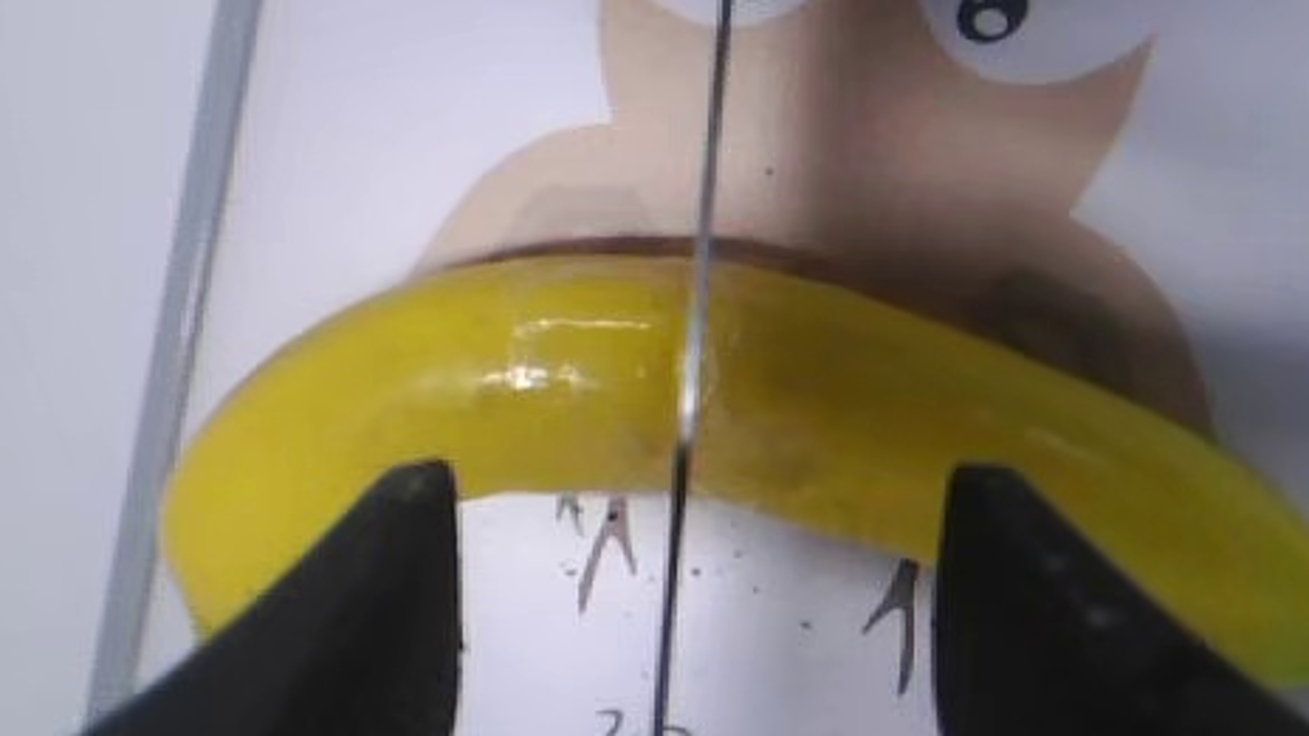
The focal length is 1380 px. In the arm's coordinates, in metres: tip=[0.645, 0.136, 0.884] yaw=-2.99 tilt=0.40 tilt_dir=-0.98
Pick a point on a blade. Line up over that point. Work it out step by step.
Blade: at (658, 692)
Where the gripper would land: (775, 449)
Offset right in the image ≈ -0.021 m
Offset up in the image ≈ -0.046 m
Image right, in the arm's axes = (cos(yaw), sin(yaw)) = (cos(-2.99), sin(-2.99)) = (-0.989, -0.151)
Image up, in the arm's axes = (-sin(yaw), cos(yaw)) = (0.151, -0.989)
Move = offset right × image right + offset up × image up = -0.021 × (-0.989, -0.151) + (-0.046) × (0.151, -0.989) = (0.014, 0.049) m
Target = tip + move = (0.645, 0.136) + (0.014, 0.049) = (0.659, 0.185) m
Length of the move = √(0.014² + 0.049²) = 0.051 m
Lined up to begin with (within 0.02 m)? 0.051 ≥ 0.02, so no
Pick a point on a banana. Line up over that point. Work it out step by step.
Banana: at (523, 370)
Where the gripper would land: (775, 449)
Offset right in the image ≈ -0.035 m
Offset up in the image ≈ 0.009 m
Image right, in the arm's axes = (cos(yaw), sin(yaw)) = (cos(-2.99), sin(-2.99)) = (-0.989, -0.151)
Image up, in the arm's axes = (-sin(yaw), cos(yaw)) = (0.151, -0.989)
Move = offset right × image right + offset up × image up = -0.035 × (-0.989, -0.151) + 0.009 × (0.151, -0.989) = (0.036, -0.004) m
Target = tip + move = (0.645, 0.136) + (0.036, -0.004) = (0.681, 0.132) m
Length of the move = √(0.036² + (-0.004)²) = 0.036 m
Lined up to begin with (within 0.02 m)? 0.036 ≥ 0.02, so no
